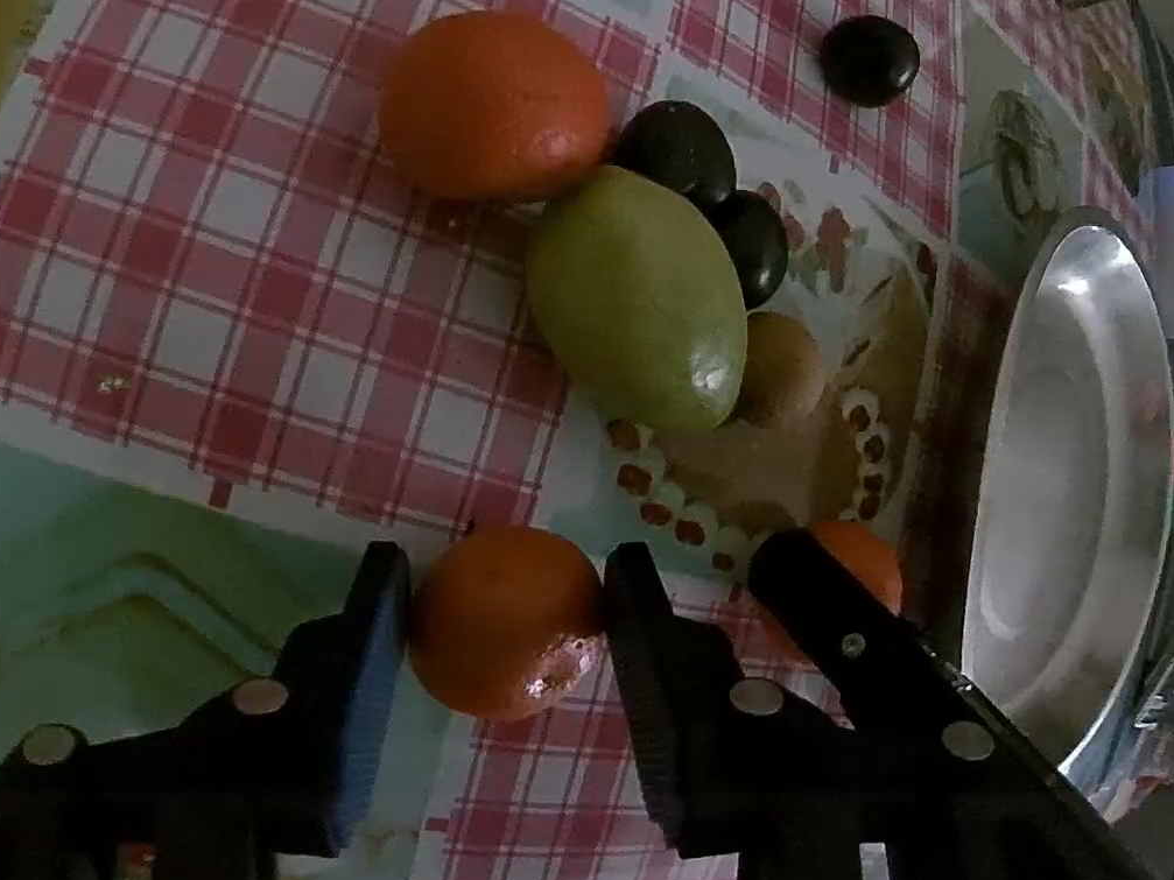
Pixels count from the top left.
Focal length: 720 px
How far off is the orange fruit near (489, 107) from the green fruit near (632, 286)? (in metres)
0.037 m.
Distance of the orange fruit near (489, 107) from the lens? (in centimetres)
10.8 cm.
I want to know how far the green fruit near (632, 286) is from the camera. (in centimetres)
11.7 cm.
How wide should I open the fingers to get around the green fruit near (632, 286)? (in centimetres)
3.6 cm.
